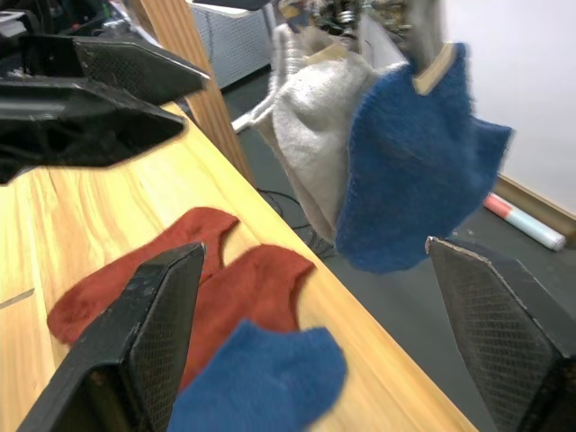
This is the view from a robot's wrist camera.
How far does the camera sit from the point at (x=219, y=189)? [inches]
15.9 in.
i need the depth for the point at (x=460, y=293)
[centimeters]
8.8 cm.
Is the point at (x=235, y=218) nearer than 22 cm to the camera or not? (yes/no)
No.
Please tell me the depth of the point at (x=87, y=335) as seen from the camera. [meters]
0.063 m.
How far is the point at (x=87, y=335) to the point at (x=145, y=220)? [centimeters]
35.6 cm.
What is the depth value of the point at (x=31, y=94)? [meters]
0.103 m.
